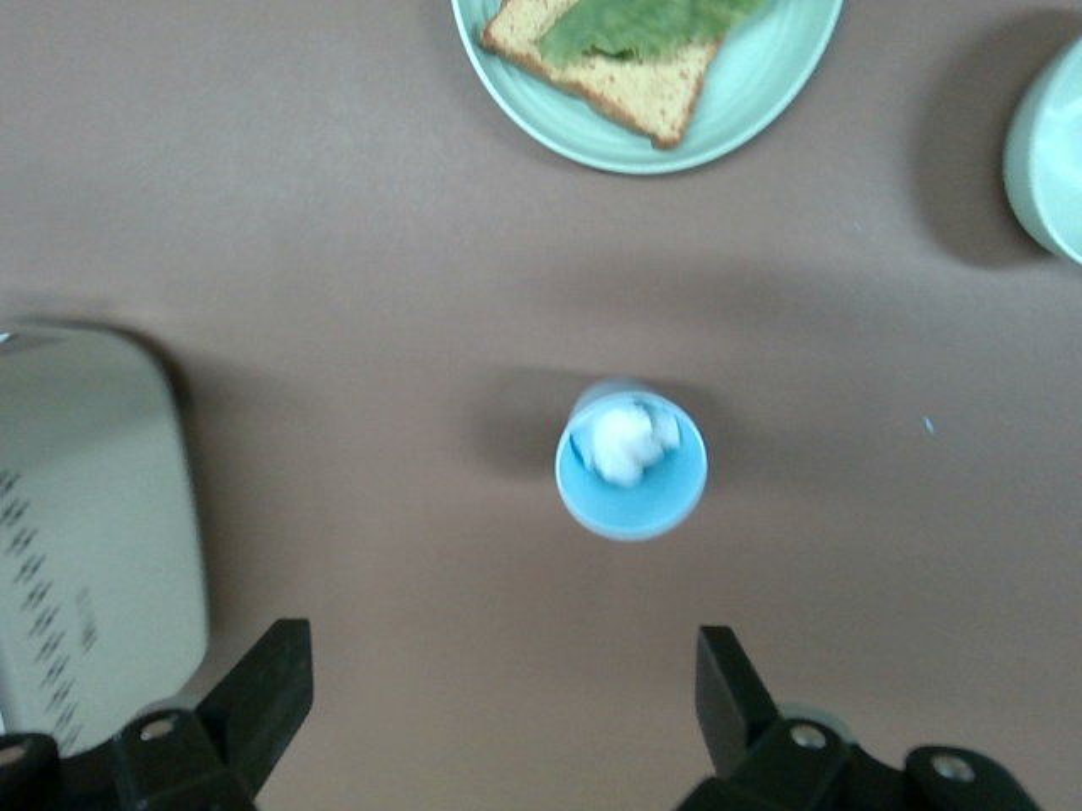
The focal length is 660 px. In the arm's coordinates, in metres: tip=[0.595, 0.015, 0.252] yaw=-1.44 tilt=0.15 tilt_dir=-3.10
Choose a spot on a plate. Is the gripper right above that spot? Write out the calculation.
Plate: pixel (768, 58)
Where the gripper would land: (535, 414)
Gap right in the picture ≈ 0.130 m
Gap up in the picture ≈ 0.198 m
Picture right, in the arm's axes = (cos(yaw), sin(yaw)) = (cos(-1.44), sin(-1.44)) = (0.130, -0.991)
Picture up, in the arm's axes = (-sin(yaw), cos(yaw)) = (0.991, 0.130)
Move = gap right × picture right + gap up × picture up = 0.130 × (0.130, -0.991) + 0.198 × (0.991, 0.130) = (0.213, -0.103) m
Target = tip + move = (0.595, 0.015) + (0.213, -0.103) = (0.808, -0.088) m
Distance to move = √(0.213² + (-0.103)²) = 0.237 m
Lined up (within 0.02 m)? 0.237 ≥ 0.02, so no
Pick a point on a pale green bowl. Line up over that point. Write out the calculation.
Pale green bowl: pixel (1042, 156)
Where the gripper would land: (535, 414)
Gap right in the picture ≈ 0.280 m
Gap up in the picture ≈ 0.145 m
Picture right, in the arm's axes = (cos(yaw), sin(yaw)) = (cos(-1.44), sin(-1.44)) = (0.130, -0.991)
Picture up, in the arm's axes = (-sin(yaw), cos(yaw)) = (0.991, 0.130)
Move = gap right × picture right + gap up × picture up = 0.280 × (0.130, -0.991) + 0.145 × (0.991, 0.130) = (0.180, -0.259) m
Target = tip + move = (0.595, 0.015) + (0.180, -0.259) = (0.775, -0.244) m
Distance to move = √(0.180² + (-0.259)²) = 0.315 m
Lined up before the move (within 0.02 m)? 0.315 ≥ 0.02, so no
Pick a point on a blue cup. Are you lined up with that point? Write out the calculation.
Blue cup: pixel (639, 511)
Where the gripper would land: (535, 414)
Gap right in the picture ≈ 0.059 m
Gap up in the picture ≈ -0.042 m
Picture right, in the arm's axes = (cos(yaw), sin(yaw)) = (cos(-1.44), sin(-1.44)) = (0.130, -0.991)
Picture up, in the arm's axes = (-sin(yaw), cos(yaw)) = (0.991, 0.130)
Move = gap right × picture right + gap up × picture up = 0.059 × (0.130, -0.991) + (-0.042) × (0.991, 0.130) = (-0.034, -0.064) m
Target = tip + move = (0.595, 0.015) + (-0.034, -0.064) = (0.561, -0.049) m
Distance to move = √((-0.034)² + (-0.064)²) = 0.072 m
Lined up (within 0.02 m)? 0.072 ≥ 0.02, so no
